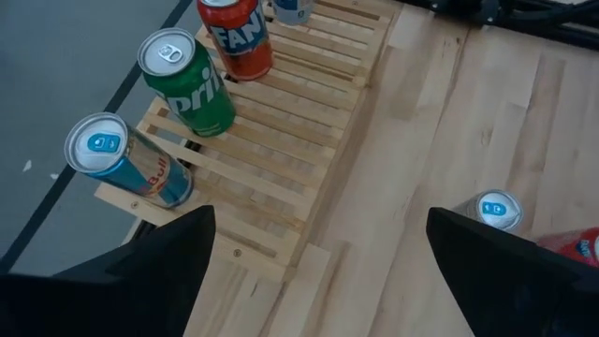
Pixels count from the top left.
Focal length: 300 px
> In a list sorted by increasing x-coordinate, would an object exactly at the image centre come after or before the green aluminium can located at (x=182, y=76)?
after
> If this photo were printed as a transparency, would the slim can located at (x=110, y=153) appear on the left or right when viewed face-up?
left
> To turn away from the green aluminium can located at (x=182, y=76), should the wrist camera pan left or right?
right
